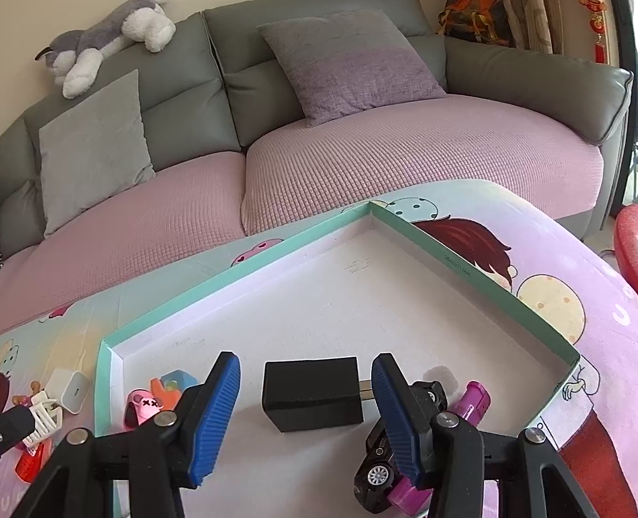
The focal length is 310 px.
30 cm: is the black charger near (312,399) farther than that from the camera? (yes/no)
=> No.
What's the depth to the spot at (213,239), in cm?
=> 43.2 cm or so.
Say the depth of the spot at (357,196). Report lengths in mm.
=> Depth: 430 mm.
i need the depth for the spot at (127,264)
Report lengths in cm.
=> Depth: 40.9 cm.
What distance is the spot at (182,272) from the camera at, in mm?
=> The depth is 337 mm.
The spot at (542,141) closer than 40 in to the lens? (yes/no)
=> Yes.
